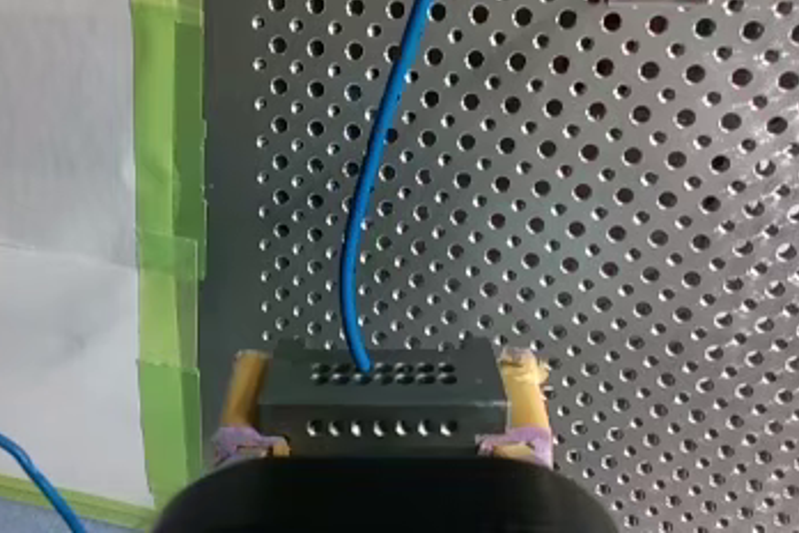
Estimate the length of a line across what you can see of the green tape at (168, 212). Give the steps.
Physical span: about 4.0 cm
Edge pixels: (138, 244), (203, 244)
Span in pixels = 203 - 138 = 65 px
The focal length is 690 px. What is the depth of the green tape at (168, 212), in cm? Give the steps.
Distance = focal length * physical span / span in pixels = 690 * 4.0 / 65 = 42.5 cm
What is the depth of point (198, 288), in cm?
41.8
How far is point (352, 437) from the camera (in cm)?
9.4
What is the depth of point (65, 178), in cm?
40.1
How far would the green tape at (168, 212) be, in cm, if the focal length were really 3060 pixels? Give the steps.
Distance = focal length * physical span / span in pixels = 3060 * 4.0 / 65 = 188.3 cm
